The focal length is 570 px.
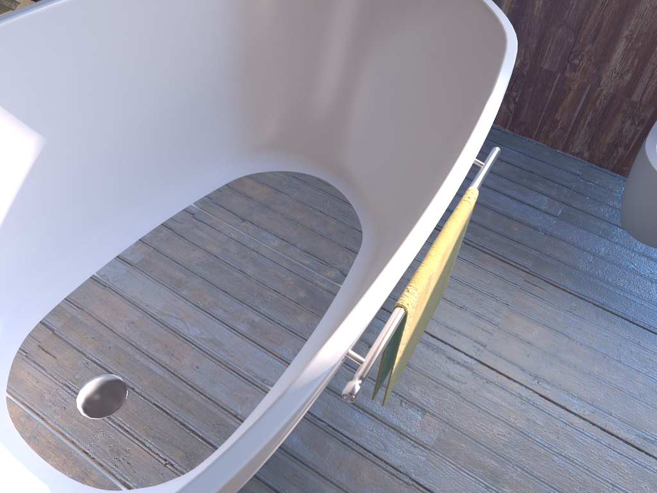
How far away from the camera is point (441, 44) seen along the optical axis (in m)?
1.73

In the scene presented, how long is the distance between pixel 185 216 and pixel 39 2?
0.72 meters

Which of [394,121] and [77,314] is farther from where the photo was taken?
[394,121]

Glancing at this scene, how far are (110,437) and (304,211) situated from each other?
2.99ft

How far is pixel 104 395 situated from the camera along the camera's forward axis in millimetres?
1426

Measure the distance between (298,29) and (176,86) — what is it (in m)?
0.46

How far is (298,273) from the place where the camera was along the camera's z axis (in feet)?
5.69

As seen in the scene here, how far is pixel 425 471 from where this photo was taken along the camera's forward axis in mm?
1354

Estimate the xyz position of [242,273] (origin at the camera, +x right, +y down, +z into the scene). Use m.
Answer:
(-0.26, 0.08, 1.72)

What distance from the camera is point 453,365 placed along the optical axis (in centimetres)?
155

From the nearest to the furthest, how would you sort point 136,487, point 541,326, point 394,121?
point 136,487 < point 541,326 < point 394,121

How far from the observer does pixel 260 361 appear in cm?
152

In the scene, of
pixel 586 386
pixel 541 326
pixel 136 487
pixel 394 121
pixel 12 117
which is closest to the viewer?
pixel 136 487

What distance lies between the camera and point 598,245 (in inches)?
74.5

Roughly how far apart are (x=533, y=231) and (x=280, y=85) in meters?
1.01

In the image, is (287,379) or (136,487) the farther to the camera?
(287,379)

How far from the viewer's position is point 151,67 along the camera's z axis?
1712 millimetres

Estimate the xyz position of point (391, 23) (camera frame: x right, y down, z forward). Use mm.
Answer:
(204, -727, 1856)

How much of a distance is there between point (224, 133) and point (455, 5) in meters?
0.86

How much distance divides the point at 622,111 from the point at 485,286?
33.9 inches

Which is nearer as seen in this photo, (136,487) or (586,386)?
(136,487)

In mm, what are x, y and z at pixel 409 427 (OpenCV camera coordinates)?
(202, 452, 1425)

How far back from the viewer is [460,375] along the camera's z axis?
153 centimetres
